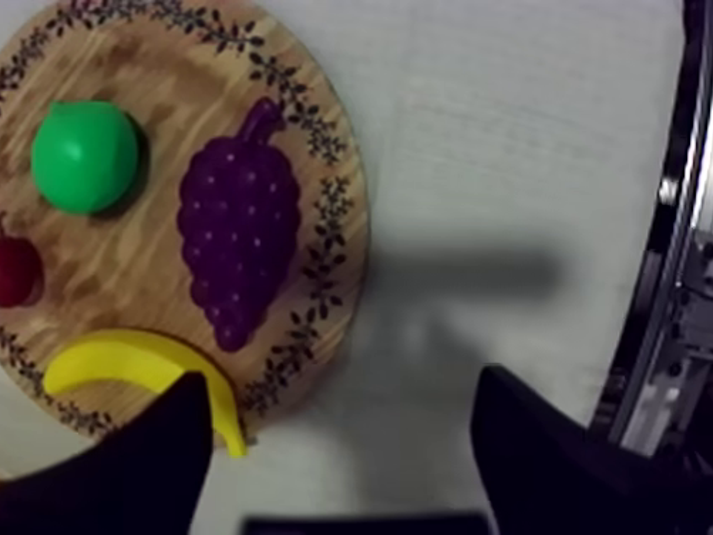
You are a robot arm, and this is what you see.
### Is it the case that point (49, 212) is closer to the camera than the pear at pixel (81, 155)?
No.

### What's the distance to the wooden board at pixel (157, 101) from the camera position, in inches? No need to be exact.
13 in.

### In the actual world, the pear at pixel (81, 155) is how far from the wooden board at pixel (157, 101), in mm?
71 mm.

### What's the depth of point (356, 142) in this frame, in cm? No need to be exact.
31 cm.

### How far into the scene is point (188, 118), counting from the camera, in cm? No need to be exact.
32 cm.

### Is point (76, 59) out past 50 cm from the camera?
No.

